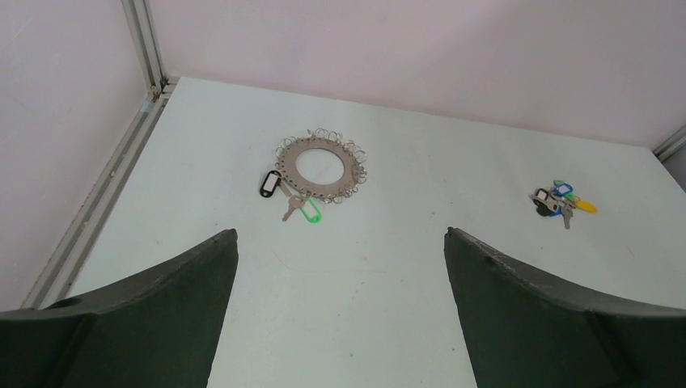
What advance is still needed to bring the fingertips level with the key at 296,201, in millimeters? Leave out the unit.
266

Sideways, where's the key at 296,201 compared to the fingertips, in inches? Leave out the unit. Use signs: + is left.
3.0

